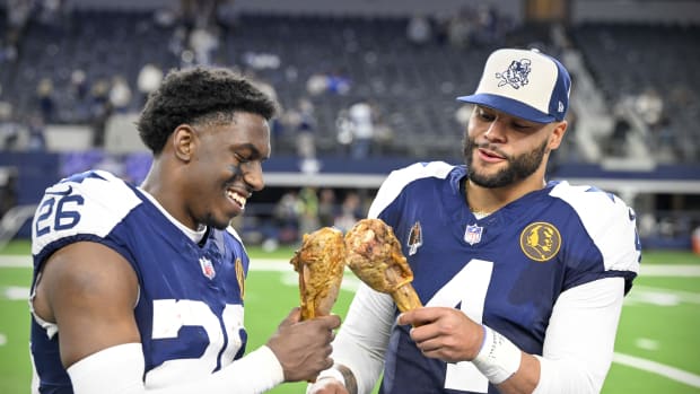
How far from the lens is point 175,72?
2.91 m

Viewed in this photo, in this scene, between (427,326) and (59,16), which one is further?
(59,16)

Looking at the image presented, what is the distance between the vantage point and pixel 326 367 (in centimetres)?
257

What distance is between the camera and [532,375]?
2.63 metres

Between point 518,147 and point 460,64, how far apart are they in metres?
21.3

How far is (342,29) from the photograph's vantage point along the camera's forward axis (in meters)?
25.5

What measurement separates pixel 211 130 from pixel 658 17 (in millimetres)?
28013

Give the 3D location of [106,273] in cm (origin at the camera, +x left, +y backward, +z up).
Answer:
(65, -233, -20)

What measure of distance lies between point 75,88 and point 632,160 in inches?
501

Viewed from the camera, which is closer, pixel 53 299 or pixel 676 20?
pixel 53 299

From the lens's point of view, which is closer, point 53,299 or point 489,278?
point 53,299

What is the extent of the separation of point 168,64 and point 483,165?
19799mm

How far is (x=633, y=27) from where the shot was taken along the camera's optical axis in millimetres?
27047

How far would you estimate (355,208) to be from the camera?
17562 millimetres

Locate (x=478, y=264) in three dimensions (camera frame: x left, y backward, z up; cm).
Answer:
(-43, -296, -23)

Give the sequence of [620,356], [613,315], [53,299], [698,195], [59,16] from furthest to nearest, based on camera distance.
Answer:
[59,16] → [698,195] → [620,356] → [613,315] → [53,299]

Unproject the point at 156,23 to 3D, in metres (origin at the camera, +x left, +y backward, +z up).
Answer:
(5.47, -24.73, 4.92)

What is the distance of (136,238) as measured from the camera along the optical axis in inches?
99.0

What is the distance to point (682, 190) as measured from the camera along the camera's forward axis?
18969 millimetres

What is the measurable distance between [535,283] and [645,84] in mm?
21903

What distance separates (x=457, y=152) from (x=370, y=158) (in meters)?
1.82

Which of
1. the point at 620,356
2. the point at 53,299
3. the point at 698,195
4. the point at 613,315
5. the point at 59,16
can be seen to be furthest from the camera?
the point at 59,16

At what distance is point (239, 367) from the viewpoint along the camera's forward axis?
2.44 m
